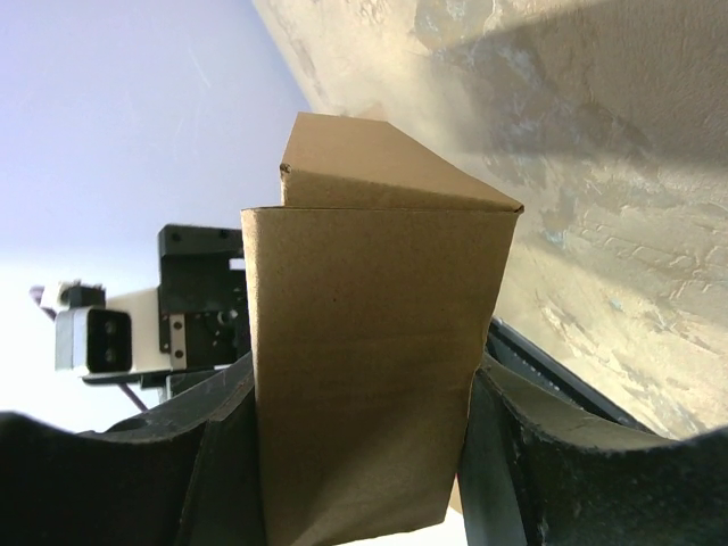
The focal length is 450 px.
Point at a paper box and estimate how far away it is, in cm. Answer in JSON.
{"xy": [378, 262], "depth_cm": 8.8}
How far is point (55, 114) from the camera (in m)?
0.650
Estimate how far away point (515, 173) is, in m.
0.248
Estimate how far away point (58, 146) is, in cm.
66.4
